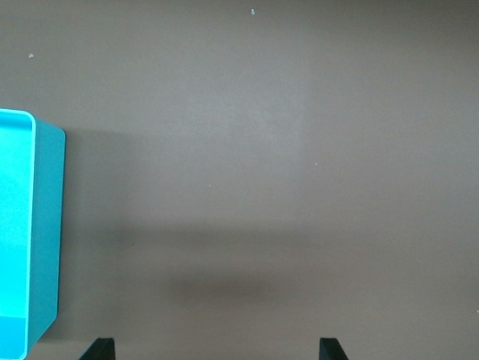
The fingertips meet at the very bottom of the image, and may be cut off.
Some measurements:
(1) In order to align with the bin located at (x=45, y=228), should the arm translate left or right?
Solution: Left, no doubt.
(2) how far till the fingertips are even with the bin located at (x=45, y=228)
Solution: 299 mm more.
